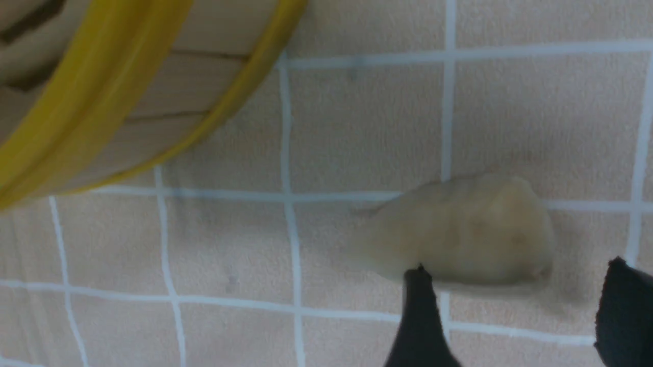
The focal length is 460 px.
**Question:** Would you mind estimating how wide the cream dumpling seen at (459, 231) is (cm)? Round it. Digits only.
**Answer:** 3

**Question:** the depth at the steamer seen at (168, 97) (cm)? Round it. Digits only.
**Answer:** 11

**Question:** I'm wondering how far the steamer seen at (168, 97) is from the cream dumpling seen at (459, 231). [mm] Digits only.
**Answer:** 84

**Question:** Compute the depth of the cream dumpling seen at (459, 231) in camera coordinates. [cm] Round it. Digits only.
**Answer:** 13

